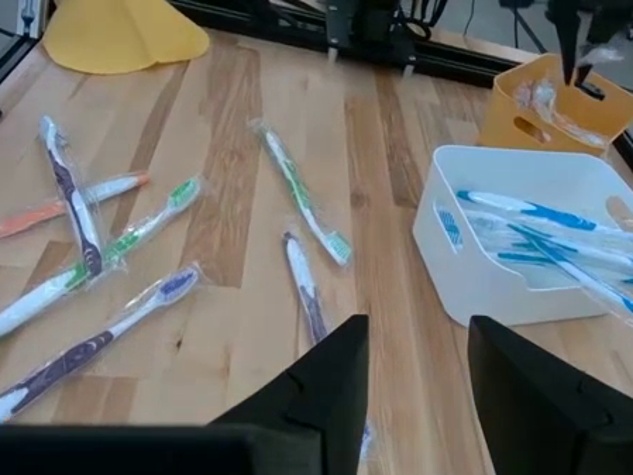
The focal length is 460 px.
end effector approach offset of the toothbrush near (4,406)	10 cm
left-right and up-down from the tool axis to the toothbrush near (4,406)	Left 21 cm, down 10 cm
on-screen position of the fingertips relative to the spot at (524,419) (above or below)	Above
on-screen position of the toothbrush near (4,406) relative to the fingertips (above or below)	Below
